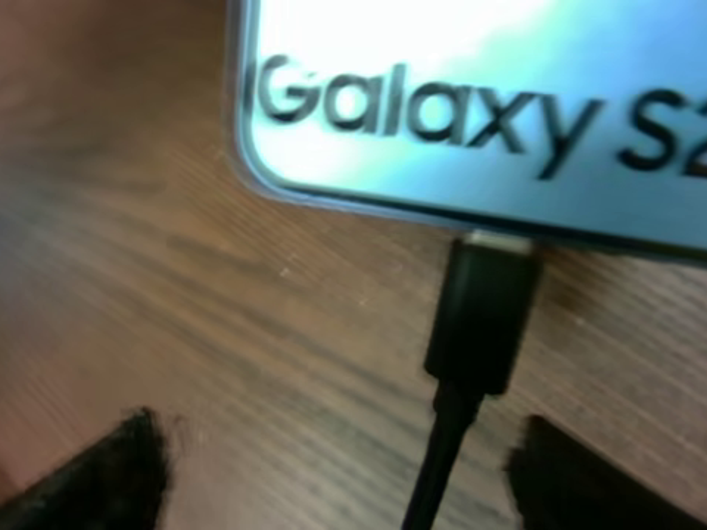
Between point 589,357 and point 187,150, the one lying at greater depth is point 187,150.
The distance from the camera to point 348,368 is 19cm.
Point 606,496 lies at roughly 6cm from the camera.
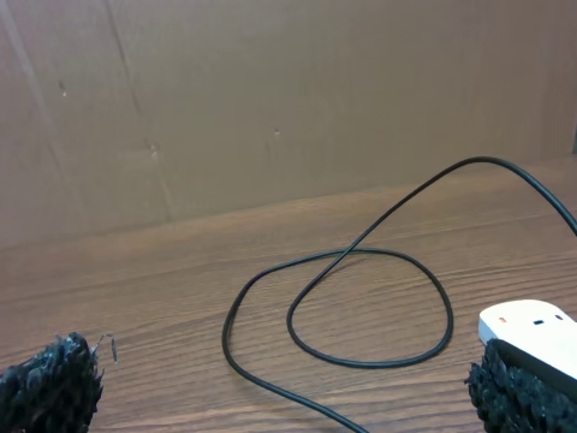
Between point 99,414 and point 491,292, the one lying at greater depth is point 491,292.
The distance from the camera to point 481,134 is 61cm.
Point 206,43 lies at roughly 55cm from the camera.
